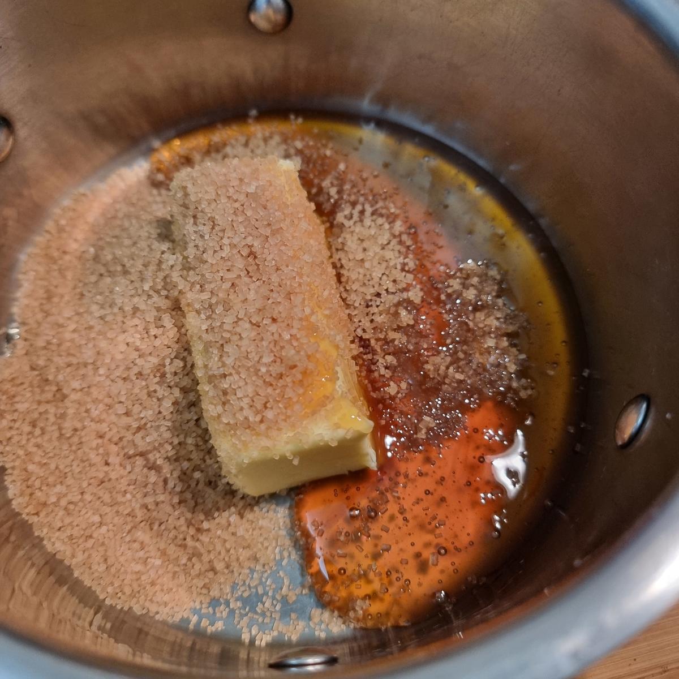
- the block of butter seen at (265, 326) grasp width: 0.047 metres.
- lens-to-block of butter seen at (265, 326) distance: 0.245 metres.
- the block of butter seen at (265, 326) length: 0.100 metres.
